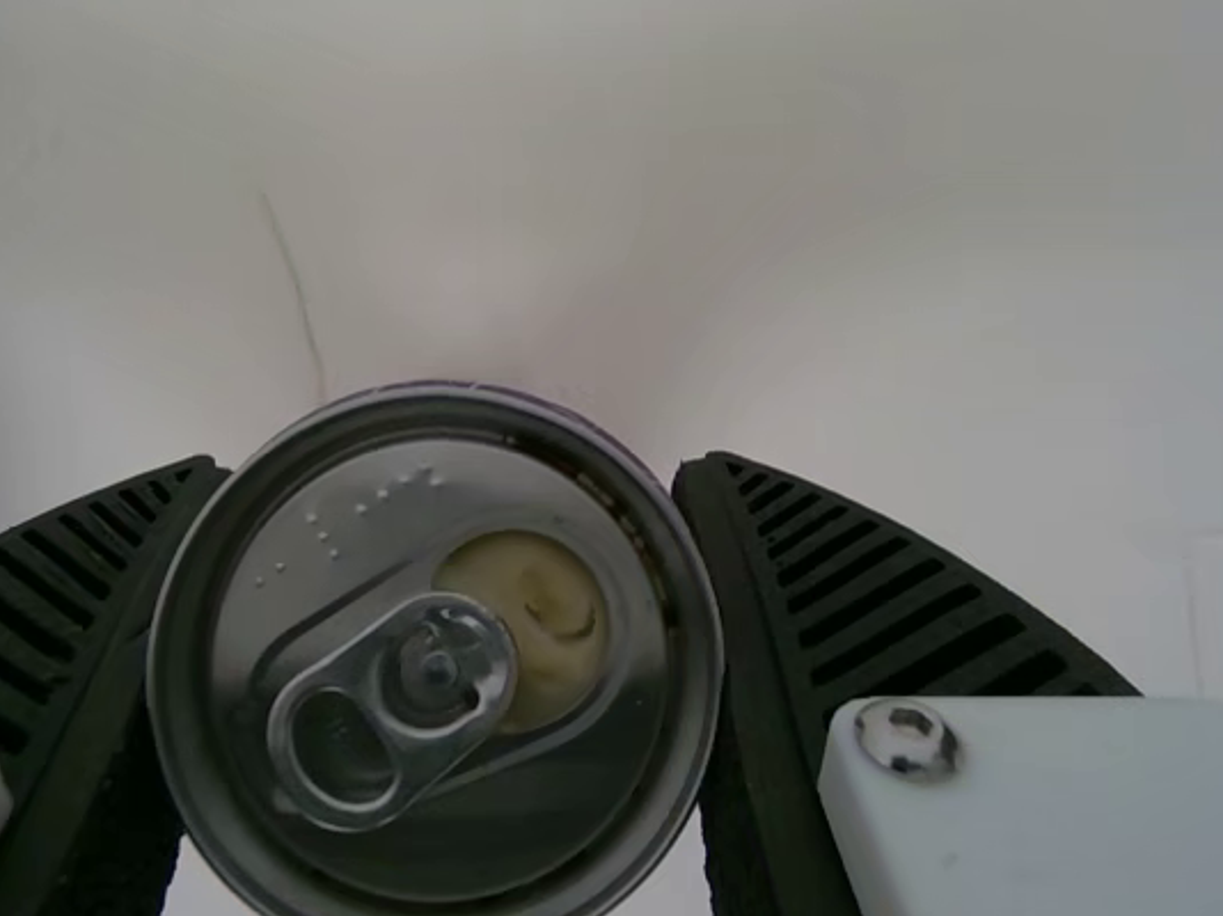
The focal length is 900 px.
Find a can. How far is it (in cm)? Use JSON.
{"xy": [434, 690], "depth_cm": 8.4}
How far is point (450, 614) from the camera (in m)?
0.083
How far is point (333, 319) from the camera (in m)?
0.239
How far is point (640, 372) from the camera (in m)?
0.242
